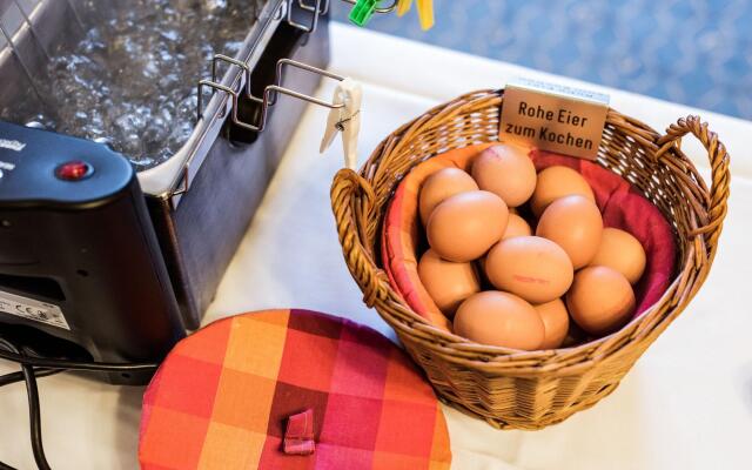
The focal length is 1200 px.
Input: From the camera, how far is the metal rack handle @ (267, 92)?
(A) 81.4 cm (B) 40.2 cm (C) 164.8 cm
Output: A
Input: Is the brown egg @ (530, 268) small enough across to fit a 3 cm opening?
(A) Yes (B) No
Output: B
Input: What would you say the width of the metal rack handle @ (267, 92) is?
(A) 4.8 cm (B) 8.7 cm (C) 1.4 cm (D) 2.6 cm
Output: A
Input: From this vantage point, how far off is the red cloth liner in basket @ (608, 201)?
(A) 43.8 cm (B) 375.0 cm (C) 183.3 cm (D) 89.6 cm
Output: D
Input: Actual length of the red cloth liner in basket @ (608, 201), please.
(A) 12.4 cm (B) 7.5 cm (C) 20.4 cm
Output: C
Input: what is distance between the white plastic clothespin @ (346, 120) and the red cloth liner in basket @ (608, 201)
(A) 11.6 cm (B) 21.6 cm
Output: B
